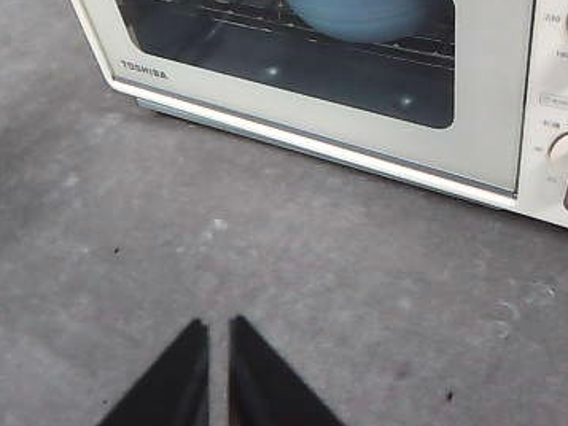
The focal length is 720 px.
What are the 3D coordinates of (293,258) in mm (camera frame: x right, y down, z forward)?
(5, 27, 428)

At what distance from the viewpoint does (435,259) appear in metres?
0.413

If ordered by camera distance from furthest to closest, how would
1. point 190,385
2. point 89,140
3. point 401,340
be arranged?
point 89,140 → point 401,340 → point 190,385

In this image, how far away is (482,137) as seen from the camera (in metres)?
0.369

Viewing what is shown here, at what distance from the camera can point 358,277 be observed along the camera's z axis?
41.3 cm

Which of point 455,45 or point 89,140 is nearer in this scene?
point 455,45

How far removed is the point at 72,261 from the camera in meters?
0.450

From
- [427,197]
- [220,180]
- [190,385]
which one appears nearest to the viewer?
[190,385]

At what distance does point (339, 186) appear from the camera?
1.503ft

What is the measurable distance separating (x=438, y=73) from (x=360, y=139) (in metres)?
0.074

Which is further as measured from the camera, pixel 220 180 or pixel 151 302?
pixel 220 180

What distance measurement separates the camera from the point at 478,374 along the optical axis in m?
0.367

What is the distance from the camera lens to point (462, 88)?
0.352m

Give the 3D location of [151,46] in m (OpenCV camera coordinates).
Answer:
(-0.087, -0.110, 0.461)

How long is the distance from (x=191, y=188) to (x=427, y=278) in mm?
164

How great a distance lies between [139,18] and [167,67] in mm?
38

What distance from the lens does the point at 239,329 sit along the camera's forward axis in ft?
0.398

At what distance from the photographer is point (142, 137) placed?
1.695 feet

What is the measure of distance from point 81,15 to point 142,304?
0.657ft

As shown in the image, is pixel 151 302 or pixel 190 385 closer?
pixel 190 385

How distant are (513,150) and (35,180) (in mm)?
323

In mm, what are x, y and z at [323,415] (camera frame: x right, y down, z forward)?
(5, 24, 88)

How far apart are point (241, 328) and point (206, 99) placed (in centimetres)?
36.2
